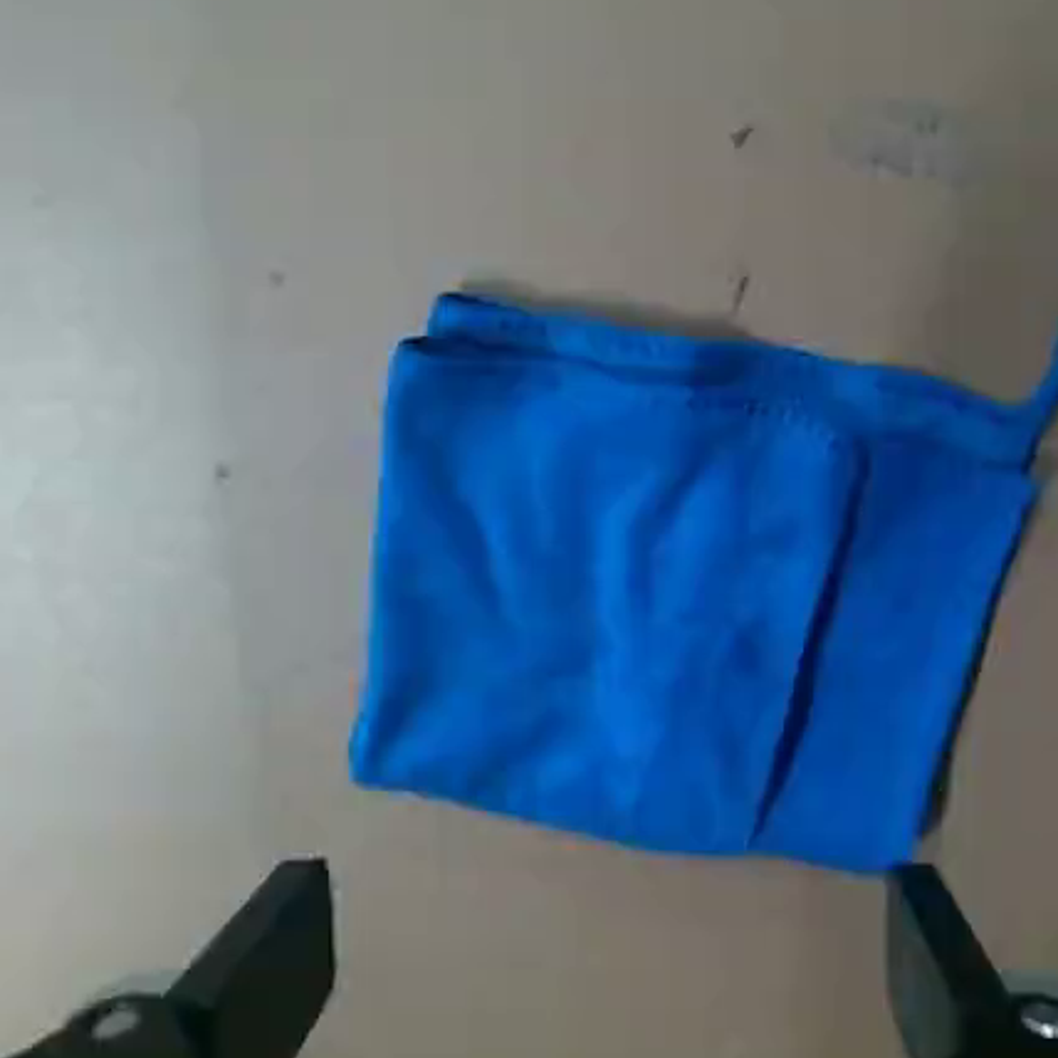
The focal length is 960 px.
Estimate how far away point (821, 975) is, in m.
0.32
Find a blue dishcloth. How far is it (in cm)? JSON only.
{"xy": [690, 572], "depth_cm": 25.7}
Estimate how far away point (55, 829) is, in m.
0.30
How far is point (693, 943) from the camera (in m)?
0.31
